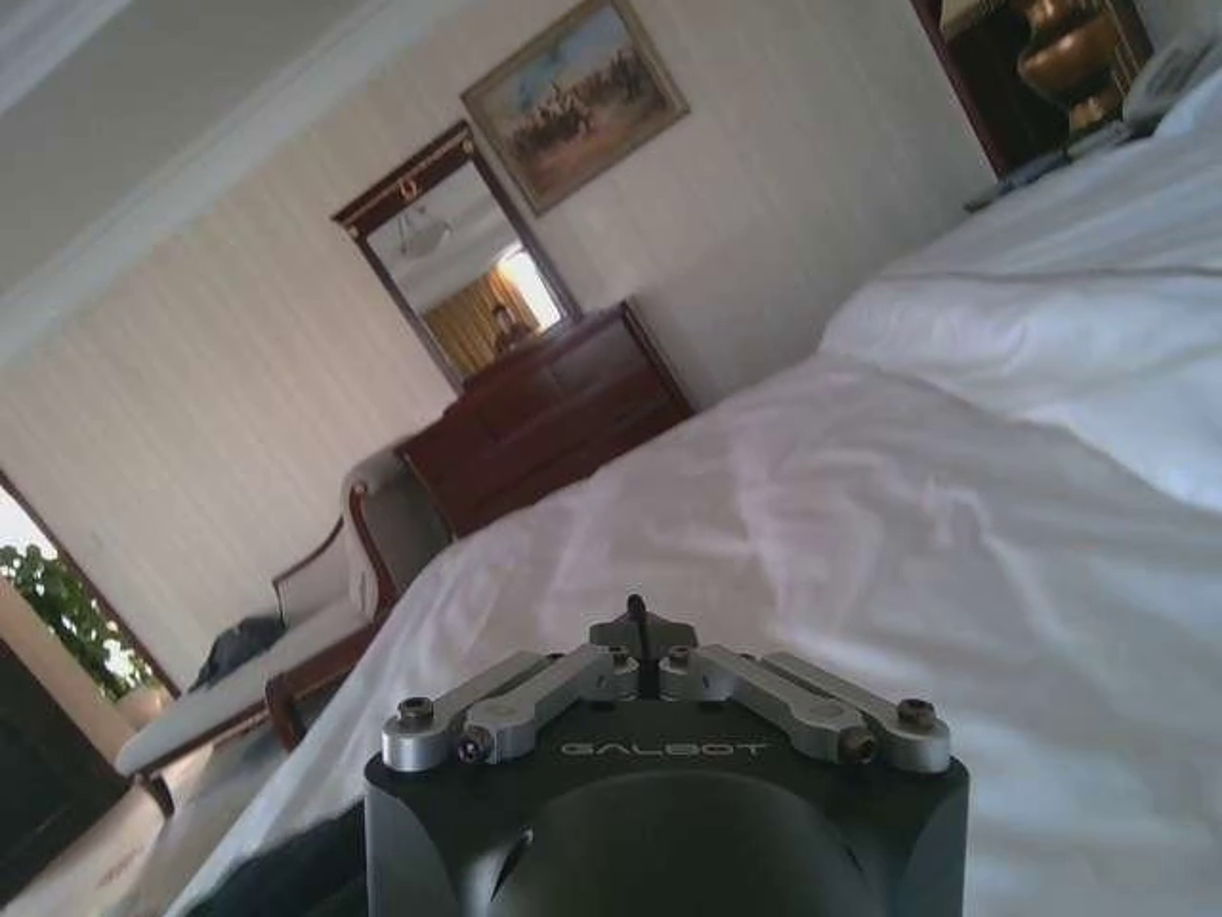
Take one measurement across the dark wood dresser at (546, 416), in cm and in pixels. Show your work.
True size ≈ 113.1 cm
Edge pixels: (426, 487), (655, 353)
Size in pixels = √((655 − 426)² + (487 − 353)²) = 265 px
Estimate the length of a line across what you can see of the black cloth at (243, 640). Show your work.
True size ≈ 45.6 cm
Edge pixels: (199, 670), (279, 617)
Size in pixels = √((279 − 199)² + (670 − 617)²) = 96 px
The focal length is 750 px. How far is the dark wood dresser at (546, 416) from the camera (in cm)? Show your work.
Depth = focal length × true size / size in pixels = 750 × 113.1 / 265 = 320.1 cm
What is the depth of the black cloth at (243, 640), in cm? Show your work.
Depth = focal length × true size / size in pixels = 750 × 45.6 / 96 = 356.2 cm
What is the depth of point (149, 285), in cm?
356.3
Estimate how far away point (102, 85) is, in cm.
258.8
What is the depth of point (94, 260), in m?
3.474
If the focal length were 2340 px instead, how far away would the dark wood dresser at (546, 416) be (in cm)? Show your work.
Depth = focal length × true size / size in pixels = 2340 × 113.1 / 265 = 998.7 cm
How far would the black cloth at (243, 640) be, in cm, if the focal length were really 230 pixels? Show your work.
Depth = focal length × true size / size in pixels = 230 × 45.6 / 96 = 109.2 cm
